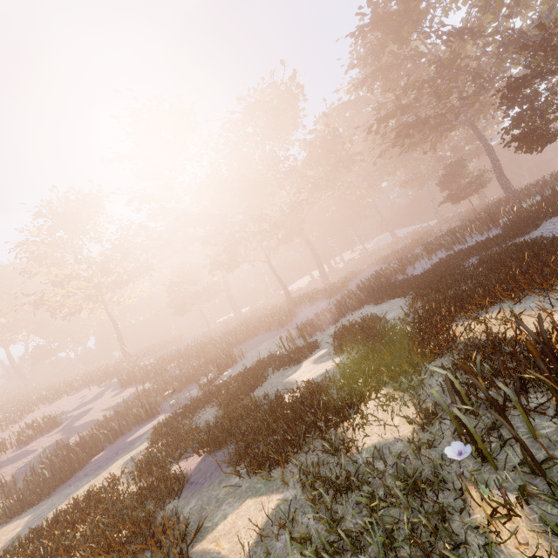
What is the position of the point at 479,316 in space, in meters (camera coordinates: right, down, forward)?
(5.47, 1.01, 7.59)

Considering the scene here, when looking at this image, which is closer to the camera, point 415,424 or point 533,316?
point 415,424

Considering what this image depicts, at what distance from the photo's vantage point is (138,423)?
18.1 meters

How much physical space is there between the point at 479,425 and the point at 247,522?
13.2 ft

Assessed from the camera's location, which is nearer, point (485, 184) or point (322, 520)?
point (322, 520)

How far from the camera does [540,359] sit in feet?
11.3

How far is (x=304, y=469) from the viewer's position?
5227 mm

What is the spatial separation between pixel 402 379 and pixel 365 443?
5.51 feet

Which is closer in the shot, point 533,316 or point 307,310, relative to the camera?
point 533,316

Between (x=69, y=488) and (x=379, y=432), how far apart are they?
1481 cm

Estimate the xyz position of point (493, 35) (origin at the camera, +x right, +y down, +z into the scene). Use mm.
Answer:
(16519, -18806, 21531)

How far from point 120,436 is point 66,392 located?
81.3 ft

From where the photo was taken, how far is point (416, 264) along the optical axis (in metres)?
23.1

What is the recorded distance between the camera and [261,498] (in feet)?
16.7

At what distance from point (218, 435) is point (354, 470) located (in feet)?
18.0

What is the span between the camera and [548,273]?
23.4 feet

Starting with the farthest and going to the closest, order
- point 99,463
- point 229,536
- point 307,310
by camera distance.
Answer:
point 307,310, point 99,463, point 229,536

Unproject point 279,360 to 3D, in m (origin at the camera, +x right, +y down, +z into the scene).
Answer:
(0.02, 4.13, 14.14)

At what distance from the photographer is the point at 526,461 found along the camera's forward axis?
9.98 ft

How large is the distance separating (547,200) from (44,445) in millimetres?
39246

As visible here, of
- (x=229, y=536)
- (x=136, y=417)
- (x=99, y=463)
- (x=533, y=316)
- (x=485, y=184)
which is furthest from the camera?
(x=485, y=184)

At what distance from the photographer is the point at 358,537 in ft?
11.2

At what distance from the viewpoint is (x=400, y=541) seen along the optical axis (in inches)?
119
